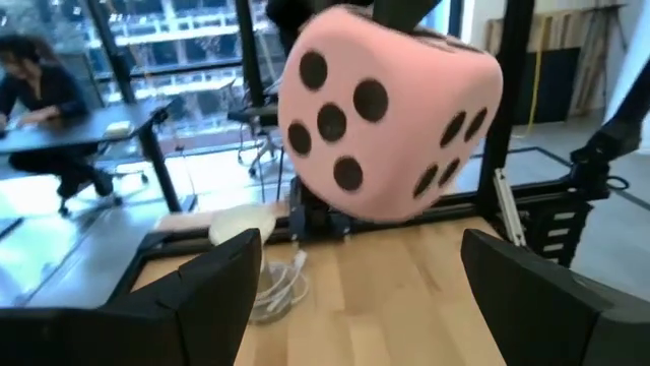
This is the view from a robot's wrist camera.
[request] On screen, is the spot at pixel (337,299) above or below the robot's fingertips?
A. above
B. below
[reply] B. below
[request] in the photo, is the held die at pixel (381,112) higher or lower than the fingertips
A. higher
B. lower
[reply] A. higher
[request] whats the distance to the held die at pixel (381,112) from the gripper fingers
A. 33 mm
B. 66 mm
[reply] B. 66 mm
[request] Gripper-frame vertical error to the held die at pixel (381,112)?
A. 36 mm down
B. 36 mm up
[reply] B. 36 mm up
